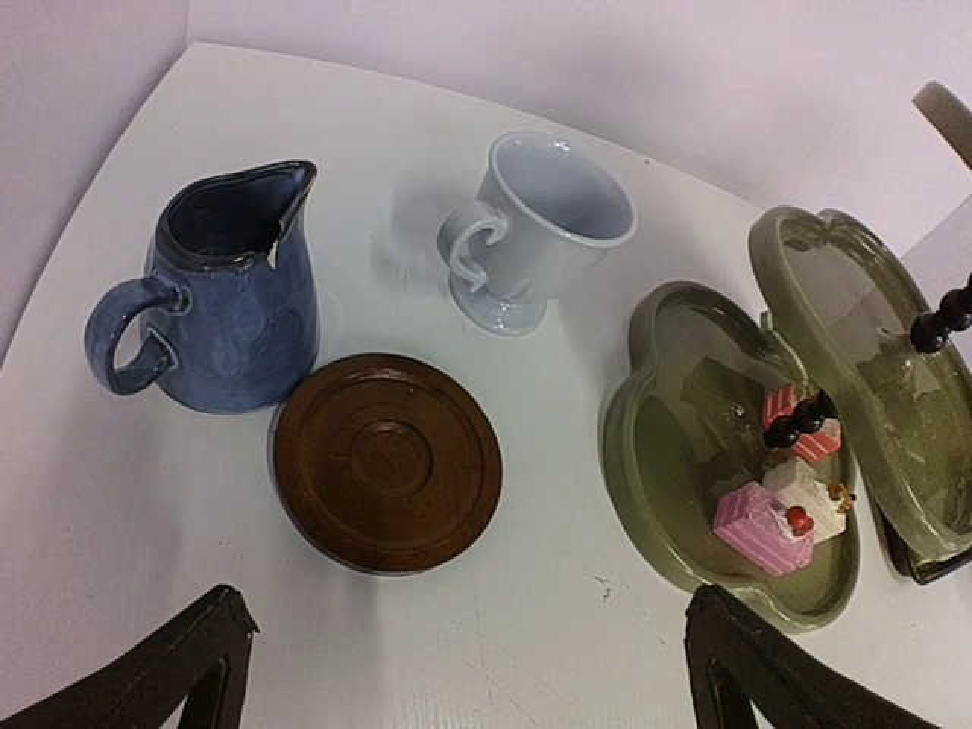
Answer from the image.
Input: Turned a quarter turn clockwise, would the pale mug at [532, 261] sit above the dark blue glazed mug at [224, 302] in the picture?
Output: no
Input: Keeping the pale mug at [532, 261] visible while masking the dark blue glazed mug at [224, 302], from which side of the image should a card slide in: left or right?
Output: left
